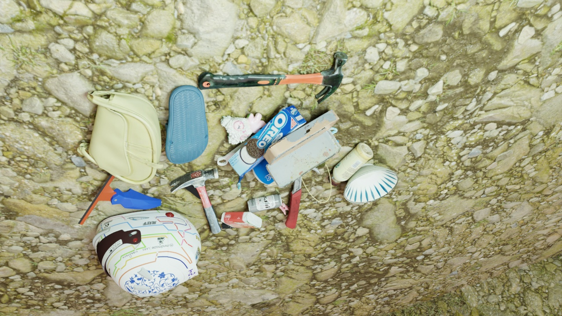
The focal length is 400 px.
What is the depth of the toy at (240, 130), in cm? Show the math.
Opposite edges: (226, 131), (261, 116)
Actual span across the line of sight: about 9.7 cm
Span in the image = sqrt((261 - 226)^2 + (131 - 116)^2) = 38 px
Distance = focal length * actual span / span in the image = 400 * 9.7 / 38 = 102.1 cm
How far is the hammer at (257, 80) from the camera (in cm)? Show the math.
Opposite edges: (197, 83), (346, 60)
Actual span across the line of sight: about 34.4 cm
Span in the image = sqrt((346 - 197)^2 + (83 - 60)^2) = 151 px
Distance = focal length * actual span / span in the image = 400 * 34.4 / 151 = 91.1 cm
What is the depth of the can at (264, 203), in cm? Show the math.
Opposite edges: (248, 206), (281, 200)
Actual span across the line of sight: about 11.0 cm
Span in the image = sqrt((281 - 248)^2 + (206 - 200)^2) = 34 px
Distance = focal length * actual span / span in the image = 400 * 11.0 / 34 = 129.4 cm
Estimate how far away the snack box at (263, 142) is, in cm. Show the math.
Opposite edges: (232, 168), (299, 111)
Actual span across the line of sight: about 22.3 cm
Span in the image = sqrt((299 - 232)^2 + (168 - 111)^2) = 88 px
Distance = focal length * actual span / span in the image = 400 * 22.3 / 88 = 101.4 cm
